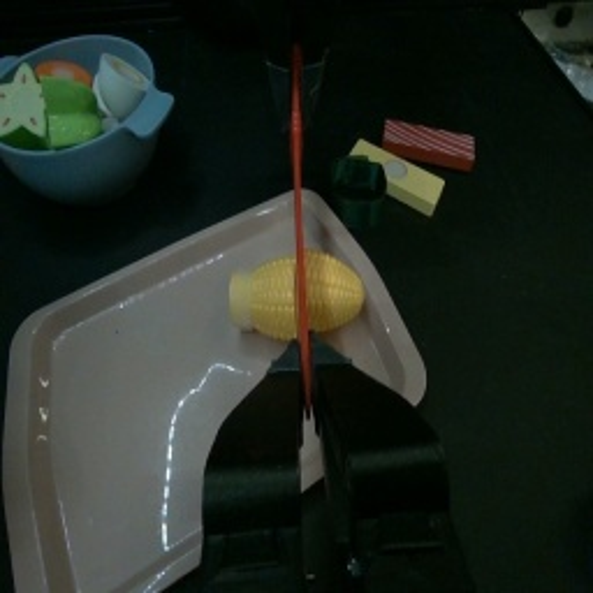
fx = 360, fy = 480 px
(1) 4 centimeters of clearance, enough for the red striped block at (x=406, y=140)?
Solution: Yes.
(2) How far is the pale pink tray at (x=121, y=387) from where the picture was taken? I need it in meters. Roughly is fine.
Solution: The depth is 0.19 meters.
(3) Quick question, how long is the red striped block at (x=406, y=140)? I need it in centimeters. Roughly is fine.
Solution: I'd guess 7 centimeters.
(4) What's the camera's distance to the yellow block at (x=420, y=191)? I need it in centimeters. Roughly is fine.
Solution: It's roughly 25 centimeters from the lens.
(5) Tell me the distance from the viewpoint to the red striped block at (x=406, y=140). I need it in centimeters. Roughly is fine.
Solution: Maybe 27 centimeters.
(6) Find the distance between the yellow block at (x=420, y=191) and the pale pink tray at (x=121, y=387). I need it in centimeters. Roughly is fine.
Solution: The distance is about 20 centimeters.
